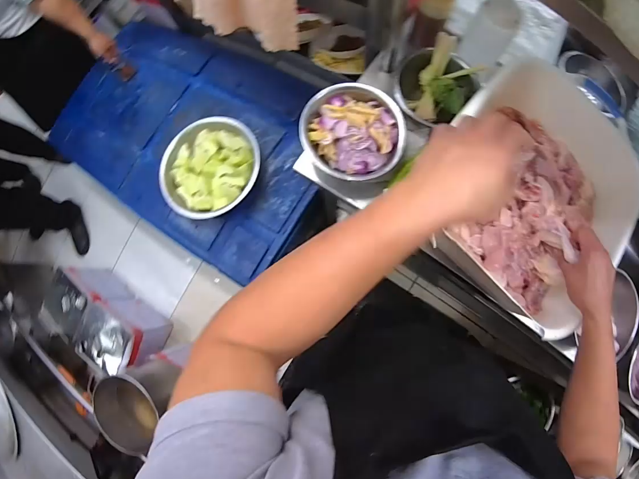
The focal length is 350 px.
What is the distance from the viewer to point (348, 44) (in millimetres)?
944

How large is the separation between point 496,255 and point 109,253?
1.816 m

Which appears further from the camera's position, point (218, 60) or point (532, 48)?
point (218, 60)

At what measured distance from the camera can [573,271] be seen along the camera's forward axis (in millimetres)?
397

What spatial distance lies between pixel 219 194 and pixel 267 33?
0.439 metres

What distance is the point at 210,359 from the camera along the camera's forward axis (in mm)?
267

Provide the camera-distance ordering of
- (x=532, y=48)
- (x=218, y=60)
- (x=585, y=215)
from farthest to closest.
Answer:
(x=218, y=60) → (x=532, y=48) → (x=585, y=215)

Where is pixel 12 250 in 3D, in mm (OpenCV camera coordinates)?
(-2047, 8, 1670)

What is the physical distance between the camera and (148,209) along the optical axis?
1.017m

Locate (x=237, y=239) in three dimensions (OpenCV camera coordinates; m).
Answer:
(-0.220, -0.001, 0.932)

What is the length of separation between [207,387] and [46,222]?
2.157 meters

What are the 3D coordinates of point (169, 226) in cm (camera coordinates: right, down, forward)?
(-45.1, -4.6, 99.3)

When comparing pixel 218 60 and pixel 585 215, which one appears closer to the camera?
pixel 585 215

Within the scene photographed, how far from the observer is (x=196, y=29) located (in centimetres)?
105.7

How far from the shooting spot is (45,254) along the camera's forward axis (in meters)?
1.654

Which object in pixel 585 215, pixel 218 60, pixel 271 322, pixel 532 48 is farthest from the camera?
pixel 218 60

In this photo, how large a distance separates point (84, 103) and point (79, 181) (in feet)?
2.886

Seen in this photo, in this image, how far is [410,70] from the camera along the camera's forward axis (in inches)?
23.32

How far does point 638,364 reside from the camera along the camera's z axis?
1.657ft

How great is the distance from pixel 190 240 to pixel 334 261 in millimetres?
764

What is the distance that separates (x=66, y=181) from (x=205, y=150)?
1.484 m

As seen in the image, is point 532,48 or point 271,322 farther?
point 532,48

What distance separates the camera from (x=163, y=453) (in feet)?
0.620
